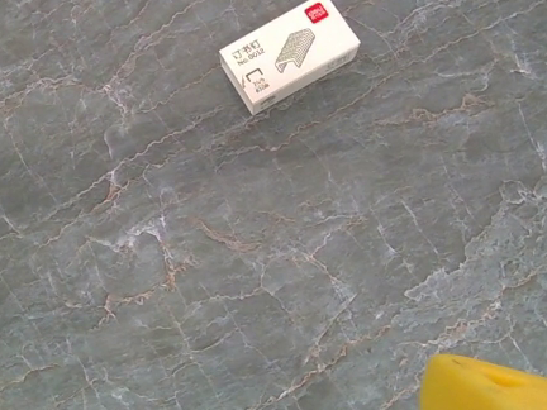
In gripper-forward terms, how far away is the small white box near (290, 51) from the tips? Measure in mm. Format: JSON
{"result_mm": 156}
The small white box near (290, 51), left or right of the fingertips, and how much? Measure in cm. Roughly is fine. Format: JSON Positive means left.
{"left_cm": -4}
